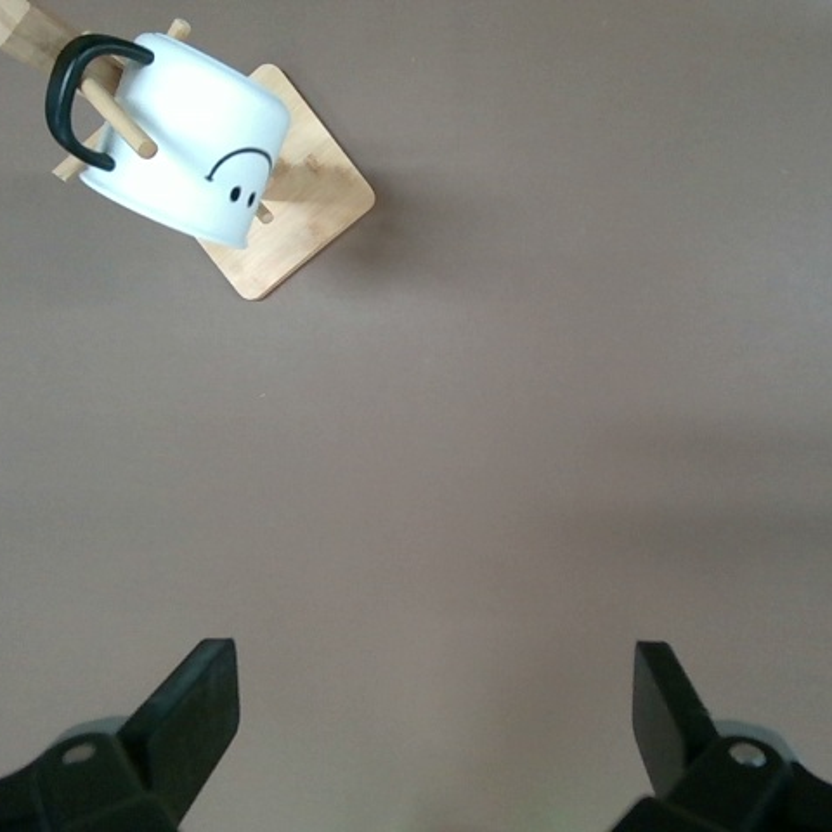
I'm the arm. In my wrist camera, how far is the cup above or below where I'm pointing (inches)? Roughly is fine. Reply in plain English.
Answer:
From the hand camera's perspective, the cup is offset from the gripper centerline by 8in up.
Robot, is the black handle under 28in from your finger tips? Yes or no?
Answer:
Yes
how far ahead along the gripper direction is the cup
Give it in inches. Roughly is fine. Reply in plain English.
Answer:
The approach depth from the fingertips to the cup is about 8in.
How should I move, left or right, to get my gripper in line with the cup? Reply in plain English.
Answer:
For alignment with the cup, the direction of travel is left.
